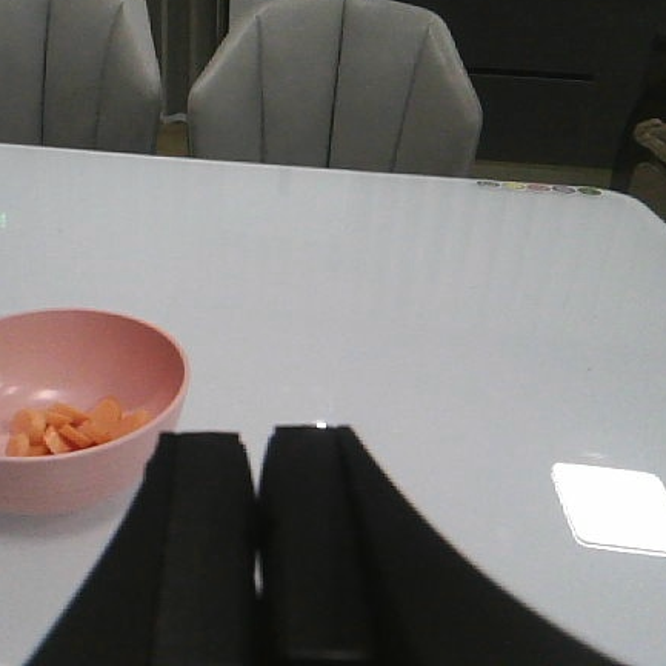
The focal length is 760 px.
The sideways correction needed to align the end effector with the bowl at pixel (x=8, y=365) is 13.1 centimeters to the left.
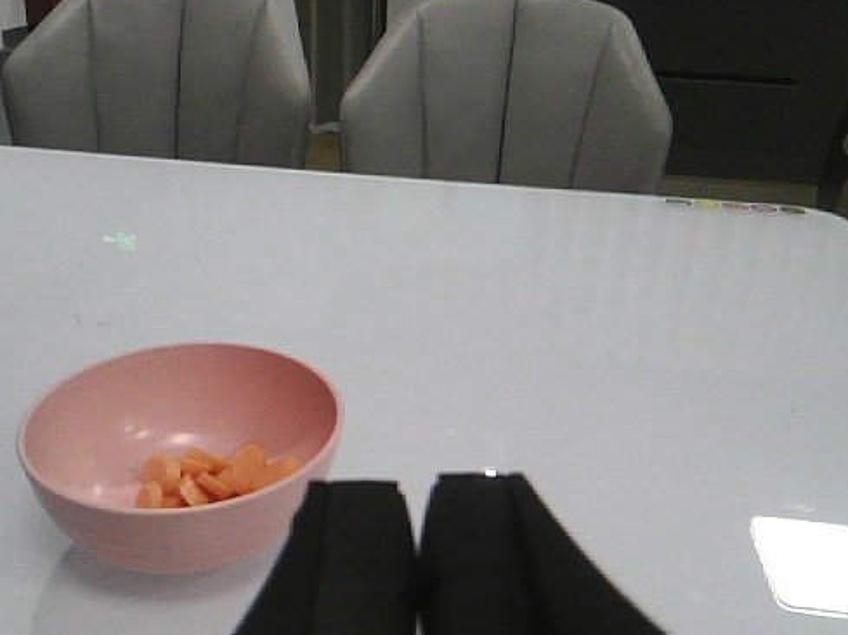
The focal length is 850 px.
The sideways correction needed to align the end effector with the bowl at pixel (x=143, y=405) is 12.9 centimeters to the left.
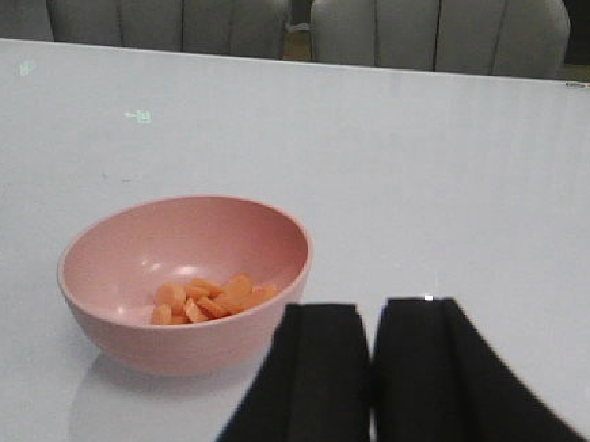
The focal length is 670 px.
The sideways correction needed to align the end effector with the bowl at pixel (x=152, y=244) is 13.1 centimeters to the left.
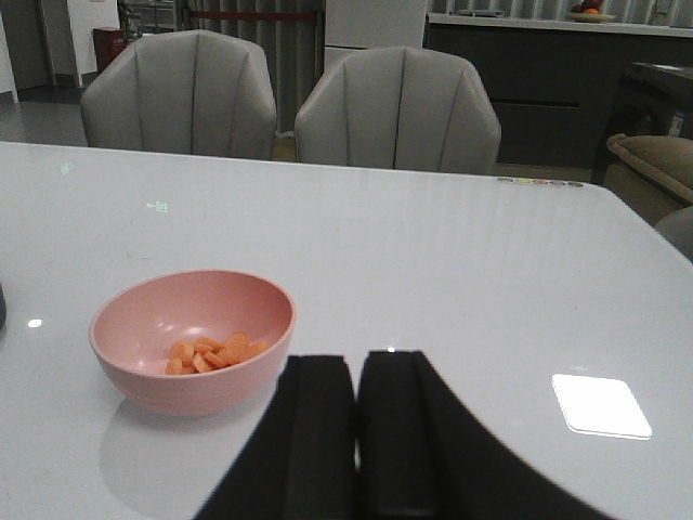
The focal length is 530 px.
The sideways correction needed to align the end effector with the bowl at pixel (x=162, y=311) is 14.3 centimeters to the left.
